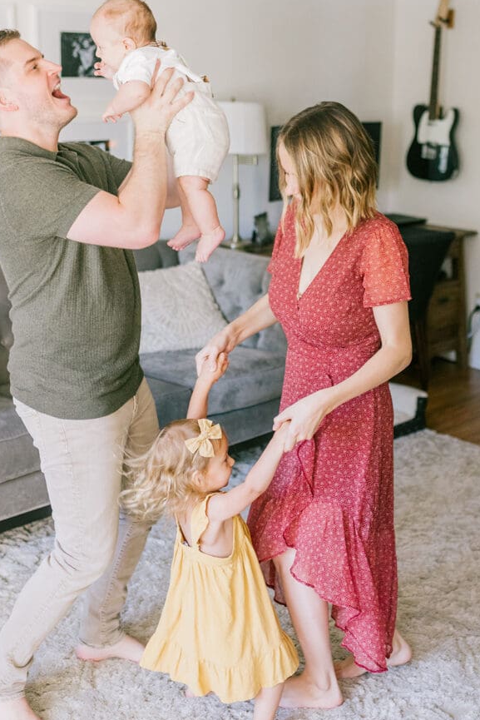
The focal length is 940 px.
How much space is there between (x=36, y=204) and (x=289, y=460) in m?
0.85

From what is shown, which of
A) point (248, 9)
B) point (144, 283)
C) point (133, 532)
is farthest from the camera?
point (248, 9)

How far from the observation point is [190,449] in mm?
1955

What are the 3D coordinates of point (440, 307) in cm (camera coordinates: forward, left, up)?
(511, -108, 28)

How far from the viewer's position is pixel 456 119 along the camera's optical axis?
5107 millimetres

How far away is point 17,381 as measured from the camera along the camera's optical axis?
202cm

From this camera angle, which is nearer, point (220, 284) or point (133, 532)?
point (133, 532)

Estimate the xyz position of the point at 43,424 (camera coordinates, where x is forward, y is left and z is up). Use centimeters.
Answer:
(199, 42, -14)

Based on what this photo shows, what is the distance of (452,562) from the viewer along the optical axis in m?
3.00

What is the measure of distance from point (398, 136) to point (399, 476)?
256 centimetres

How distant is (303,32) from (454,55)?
2.83 feet

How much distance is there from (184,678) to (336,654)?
540 mm

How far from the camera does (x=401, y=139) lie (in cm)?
549

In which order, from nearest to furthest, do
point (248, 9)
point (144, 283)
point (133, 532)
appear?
point (133, 532)
point (144, 283)
point (248, 9)

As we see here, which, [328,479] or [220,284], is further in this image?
[220,284]

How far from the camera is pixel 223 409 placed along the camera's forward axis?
3476 millimetres

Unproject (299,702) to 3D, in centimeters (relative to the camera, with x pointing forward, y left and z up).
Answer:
(226, -14, -82)

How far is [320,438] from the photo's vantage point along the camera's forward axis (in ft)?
7.07

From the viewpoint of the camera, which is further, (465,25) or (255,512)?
(465,25)

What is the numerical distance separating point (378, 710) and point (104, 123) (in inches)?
108

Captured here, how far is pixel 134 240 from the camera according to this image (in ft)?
5.73

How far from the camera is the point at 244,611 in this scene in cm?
209

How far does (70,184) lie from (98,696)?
1.27 m
